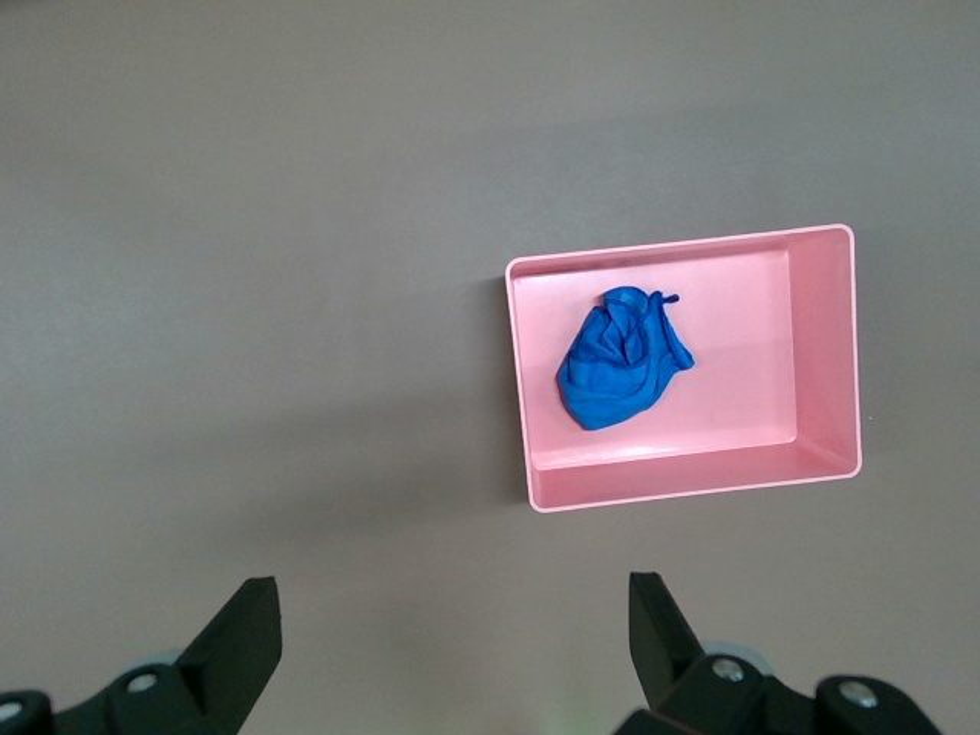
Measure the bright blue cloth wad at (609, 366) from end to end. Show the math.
Real span ≈ 14.1 cm
Edge pixels: (567, 408), (665, 313)
Apparent span = √((665 − 567)² + (408 − 313)²) = 136 px
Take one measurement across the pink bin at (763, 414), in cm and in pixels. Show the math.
Real span ≈ 32.9 cm
Edge pixels: (518, 386), (855, 351)
Apparent span = √((855 − 518)² + (386 − 351)²) = 339 px
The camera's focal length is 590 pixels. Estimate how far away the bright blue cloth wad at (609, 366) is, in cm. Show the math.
Depth = focal length × real span / apparent span = 590 × 14.1 / 136 = 61.2 cm
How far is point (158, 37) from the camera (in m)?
0.598
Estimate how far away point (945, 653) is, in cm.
68.7
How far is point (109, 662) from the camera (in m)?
0.682
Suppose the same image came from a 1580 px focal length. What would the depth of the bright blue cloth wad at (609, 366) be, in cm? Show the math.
Depth = focal length × real span / apparent span = 1580 × 14.1 / 136 = 163.8 cm
